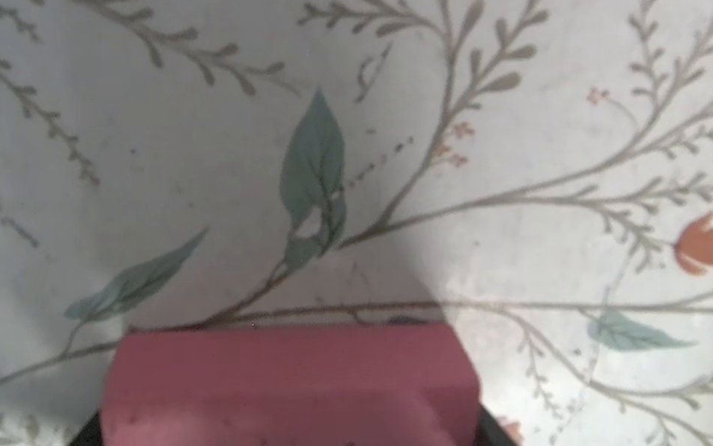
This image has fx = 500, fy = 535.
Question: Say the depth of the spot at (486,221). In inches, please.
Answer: around 3.7 inches

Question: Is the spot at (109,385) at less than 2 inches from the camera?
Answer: no

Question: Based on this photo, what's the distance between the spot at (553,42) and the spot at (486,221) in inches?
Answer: around 1.2 inches

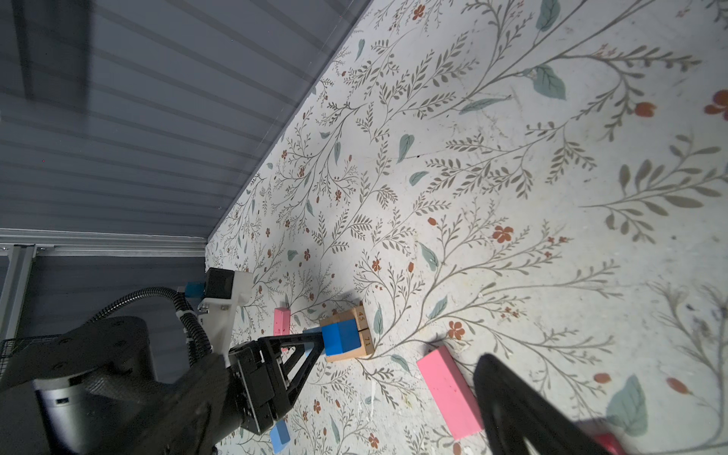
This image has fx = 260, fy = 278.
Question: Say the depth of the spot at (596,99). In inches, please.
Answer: around 6.9 inches

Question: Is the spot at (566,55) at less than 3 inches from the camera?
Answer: no

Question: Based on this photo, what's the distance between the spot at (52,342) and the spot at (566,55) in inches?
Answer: around 16.2 inches

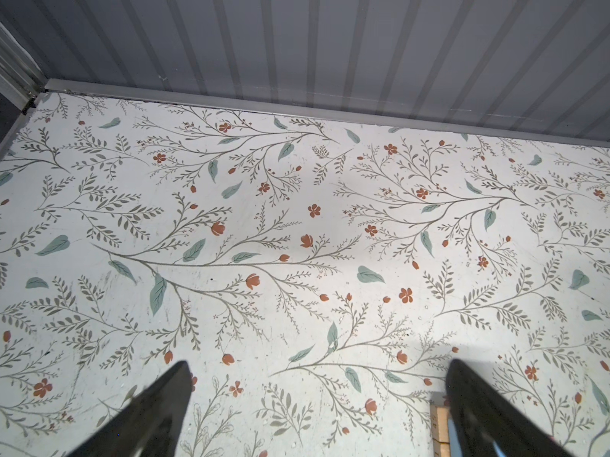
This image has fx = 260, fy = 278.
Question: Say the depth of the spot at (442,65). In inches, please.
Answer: around 13.3 inches

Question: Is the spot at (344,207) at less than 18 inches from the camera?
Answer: yes

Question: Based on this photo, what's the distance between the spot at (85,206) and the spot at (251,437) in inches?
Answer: around 11.9 inches

